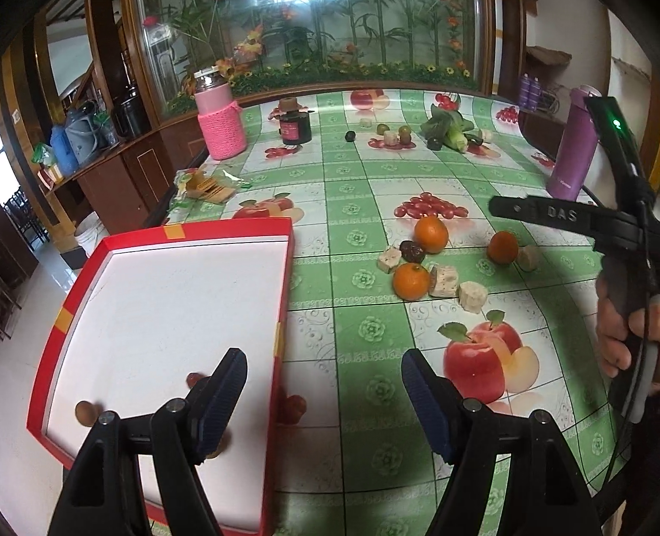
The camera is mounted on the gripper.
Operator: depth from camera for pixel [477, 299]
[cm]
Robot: 18.4 centimeters
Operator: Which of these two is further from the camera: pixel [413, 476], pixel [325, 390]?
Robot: pixel [325, 390]
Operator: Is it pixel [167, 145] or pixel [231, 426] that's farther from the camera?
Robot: pixel [167, 145]
